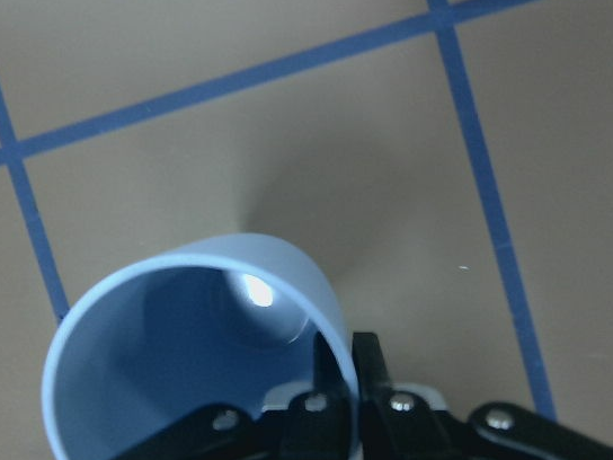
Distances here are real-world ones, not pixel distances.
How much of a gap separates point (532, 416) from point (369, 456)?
0.120 ft

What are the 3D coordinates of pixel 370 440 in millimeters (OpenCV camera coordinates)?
(14, 47, 118)

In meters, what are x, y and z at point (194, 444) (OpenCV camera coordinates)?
(-0.022, 0.041, 0.101)

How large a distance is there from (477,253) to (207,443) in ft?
0.655

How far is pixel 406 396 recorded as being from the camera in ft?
0.387

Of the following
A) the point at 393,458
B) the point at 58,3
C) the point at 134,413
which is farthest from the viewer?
the point at 58,3

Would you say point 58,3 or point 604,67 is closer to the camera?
point 604,67

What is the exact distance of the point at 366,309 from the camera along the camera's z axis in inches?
10.92

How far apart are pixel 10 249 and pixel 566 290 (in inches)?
11.73

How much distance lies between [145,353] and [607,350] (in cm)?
22.7

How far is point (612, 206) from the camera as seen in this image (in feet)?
0.856

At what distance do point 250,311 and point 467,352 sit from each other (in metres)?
0.116

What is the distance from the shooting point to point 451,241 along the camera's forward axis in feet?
0.885

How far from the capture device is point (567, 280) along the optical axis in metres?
0.266

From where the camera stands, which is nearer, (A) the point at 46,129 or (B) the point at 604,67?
(B) the point at 604,67

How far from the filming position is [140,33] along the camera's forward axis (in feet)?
0.896

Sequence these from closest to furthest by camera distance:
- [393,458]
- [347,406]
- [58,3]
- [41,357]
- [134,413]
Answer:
[393,458] → [347,406] → [134,413] → [58,3] → [41,357]

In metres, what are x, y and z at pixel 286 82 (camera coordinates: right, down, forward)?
(-0.010, -0.075, 0.269)

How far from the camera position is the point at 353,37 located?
0.264 metres

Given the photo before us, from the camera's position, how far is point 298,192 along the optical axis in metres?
0.274

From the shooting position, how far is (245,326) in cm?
24.8

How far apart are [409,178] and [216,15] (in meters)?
0.128

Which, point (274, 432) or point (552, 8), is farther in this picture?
point (552, 8)
